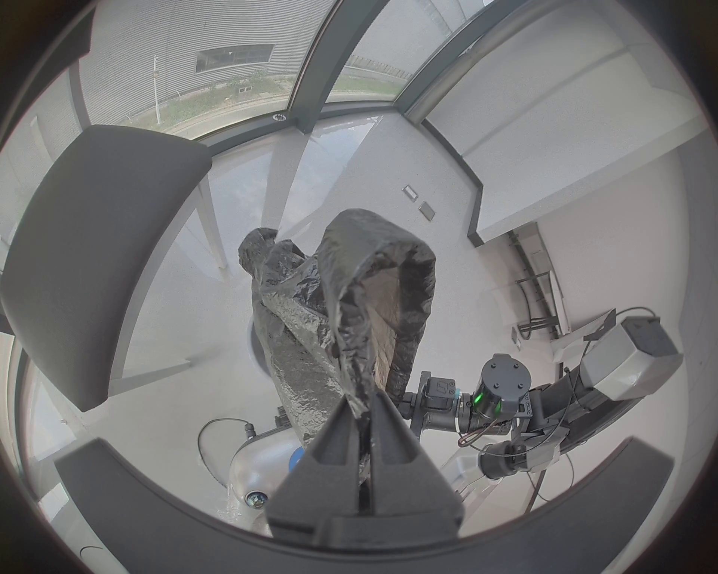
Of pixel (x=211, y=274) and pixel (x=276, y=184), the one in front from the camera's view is pixel (x=211, y=274).
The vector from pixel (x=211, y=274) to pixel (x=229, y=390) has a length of 14 in.
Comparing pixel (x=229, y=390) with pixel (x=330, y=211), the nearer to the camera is pixel (x=229, y=390).
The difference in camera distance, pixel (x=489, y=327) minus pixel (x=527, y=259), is -30 in.
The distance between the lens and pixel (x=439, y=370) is 36 in.
